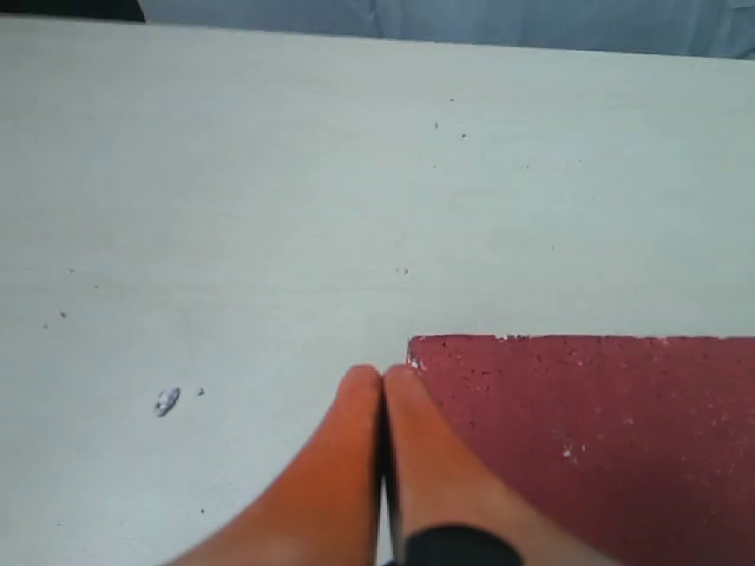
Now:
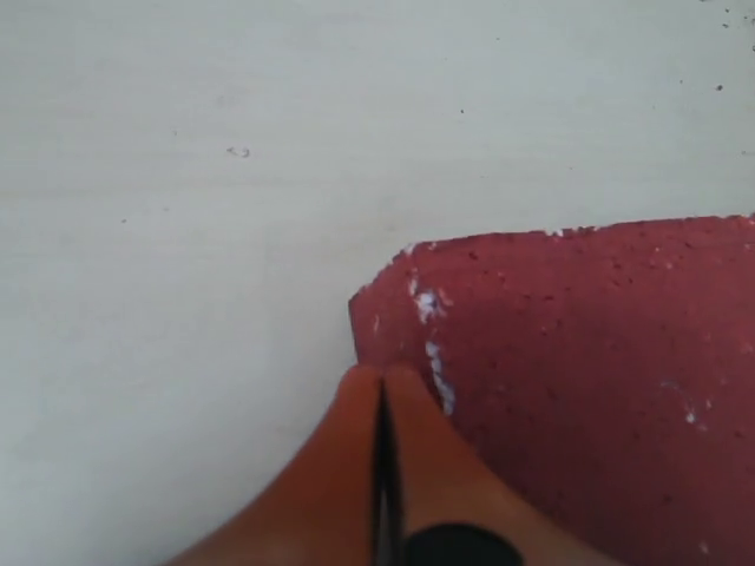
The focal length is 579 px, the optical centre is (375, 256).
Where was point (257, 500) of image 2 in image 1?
on the gripper
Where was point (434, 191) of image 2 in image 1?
[503, 298]
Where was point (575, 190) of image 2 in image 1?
[615, 301]
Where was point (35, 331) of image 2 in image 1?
[273, 361]
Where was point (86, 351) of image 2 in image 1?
[294, 374]
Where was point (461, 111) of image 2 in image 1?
[532, 245]
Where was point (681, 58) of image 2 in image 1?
[739, 200]
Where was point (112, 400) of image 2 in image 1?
[303, 400]
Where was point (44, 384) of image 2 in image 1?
[273, 387]
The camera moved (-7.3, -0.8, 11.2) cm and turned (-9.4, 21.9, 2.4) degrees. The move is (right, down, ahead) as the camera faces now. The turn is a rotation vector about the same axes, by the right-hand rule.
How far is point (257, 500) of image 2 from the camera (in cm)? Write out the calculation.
In image 1: it moves with the camera, so can't triangulate
Depth ≈ 7.2 cm
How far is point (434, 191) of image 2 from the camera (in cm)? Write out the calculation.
In image 1: (503, 298)
Lens distortion: small
Corrected for the turn = (503, 298) rotated by (9.4, -21.9, -2.4) degrees = (278, 201)
Shift in x = 278 − 434 = -156 px
Pixels from centre = 278 − 375 = -97 px
Depth = (focal length × move right − pixels from centre × move ahead) / shift = (579 × (-7.3) − (-97) × 11.2) / (-156) = (-4226.7 − (-1086.4)) / (-156) = -3140.3 / (-156) = 20.1 cm
